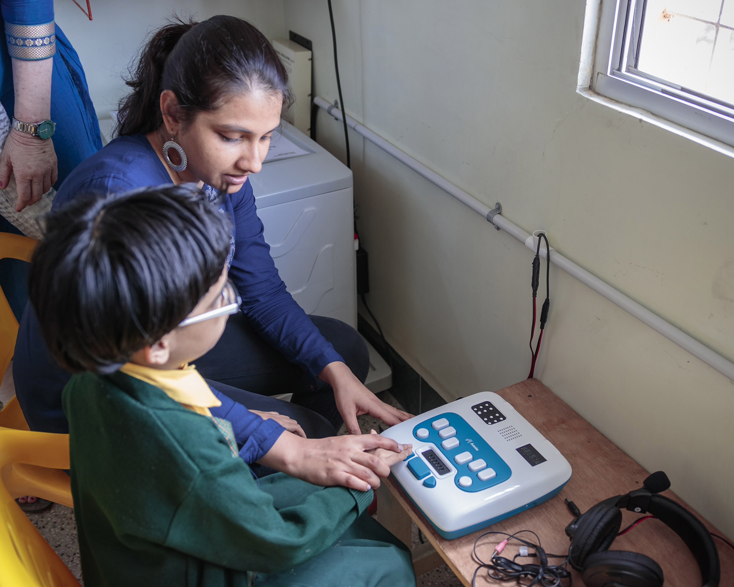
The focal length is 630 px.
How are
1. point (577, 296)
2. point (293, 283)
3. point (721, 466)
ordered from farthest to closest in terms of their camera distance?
point (293, 283) > point (577, 296) > point (721, 466)

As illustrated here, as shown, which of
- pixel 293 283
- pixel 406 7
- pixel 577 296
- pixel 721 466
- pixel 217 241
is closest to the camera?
pixel 217 241

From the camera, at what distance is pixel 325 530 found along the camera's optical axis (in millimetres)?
833

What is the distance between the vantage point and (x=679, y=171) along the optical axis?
2.79 feet

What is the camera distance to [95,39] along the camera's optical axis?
71.5 inches

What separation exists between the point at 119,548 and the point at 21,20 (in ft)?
3.19

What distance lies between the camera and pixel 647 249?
3.08 ft

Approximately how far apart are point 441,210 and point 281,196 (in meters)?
0.39

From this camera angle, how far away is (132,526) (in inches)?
28.2

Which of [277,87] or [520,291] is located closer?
[277,87]

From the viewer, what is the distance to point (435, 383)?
5.60 feet

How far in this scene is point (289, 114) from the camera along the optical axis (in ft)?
6.42

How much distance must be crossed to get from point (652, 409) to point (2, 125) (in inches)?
51.1

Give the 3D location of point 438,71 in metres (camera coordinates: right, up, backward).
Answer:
(0.15, 0.46, -1.31)

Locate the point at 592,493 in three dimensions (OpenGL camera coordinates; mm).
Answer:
(358, -317, -1000)

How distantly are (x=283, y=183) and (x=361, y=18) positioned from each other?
1.48 ft

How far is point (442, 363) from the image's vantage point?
5.42 feet

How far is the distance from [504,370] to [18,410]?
1022 mm

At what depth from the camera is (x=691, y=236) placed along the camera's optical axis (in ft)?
2.83

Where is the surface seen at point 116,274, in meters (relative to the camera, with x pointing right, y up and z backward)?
(-0.24, 0.02, -0.59)

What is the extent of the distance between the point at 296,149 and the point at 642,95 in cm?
101

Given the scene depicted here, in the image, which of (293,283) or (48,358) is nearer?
(48,358)
